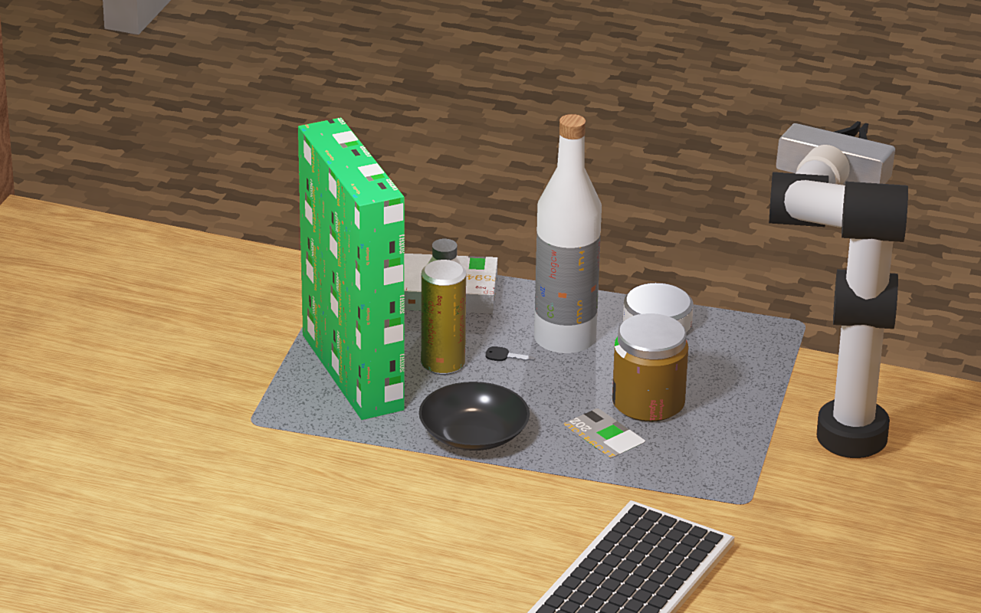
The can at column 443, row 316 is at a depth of 359 cm.
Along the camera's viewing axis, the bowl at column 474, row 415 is 356 cm out.
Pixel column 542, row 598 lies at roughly 326 cm from the camera.
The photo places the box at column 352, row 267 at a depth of 347 cm.
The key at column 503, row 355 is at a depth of 367 cm.
